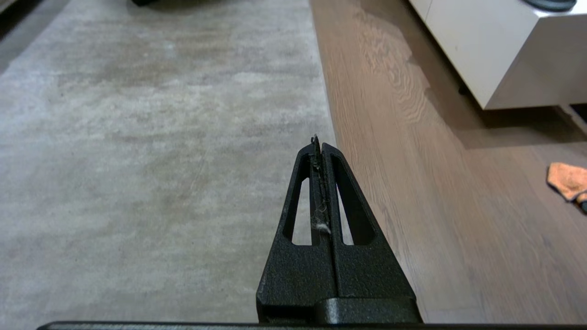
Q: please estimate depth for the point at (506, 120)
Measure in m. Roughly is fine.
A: ~1.05m
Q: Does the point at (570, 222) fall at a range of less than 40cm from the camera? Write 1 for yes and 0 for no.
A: 0
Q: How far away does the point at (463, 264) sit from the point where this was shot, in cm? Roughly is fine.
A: ~75cm
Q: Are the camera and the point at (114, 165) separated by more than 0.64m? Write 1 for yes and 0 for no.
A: 1
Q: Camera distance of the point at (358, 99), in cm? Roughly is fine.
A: ~115cm
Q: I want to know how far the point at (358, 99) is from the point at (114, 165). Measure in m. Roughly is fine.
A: ~0.91m
